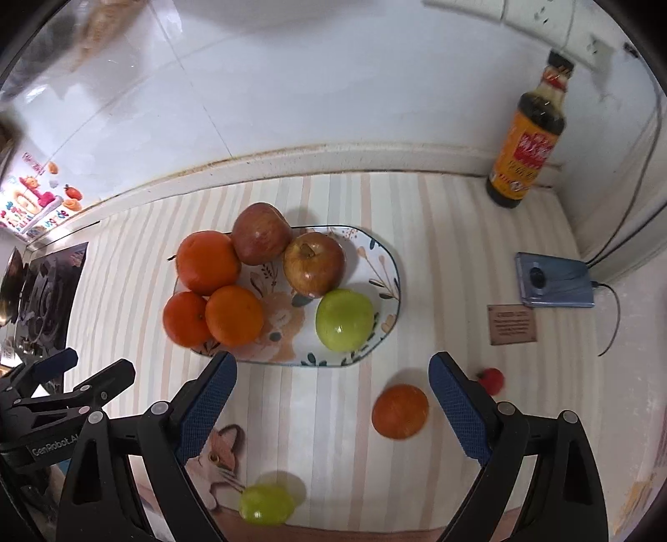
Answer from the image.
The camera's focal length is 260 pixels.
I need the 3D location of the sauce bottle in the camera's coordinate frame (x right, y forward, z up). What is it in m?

0.226, 0.218, 0.156

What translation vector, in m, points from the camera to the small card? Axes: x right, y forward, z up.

0.216, 0.253, -0.047

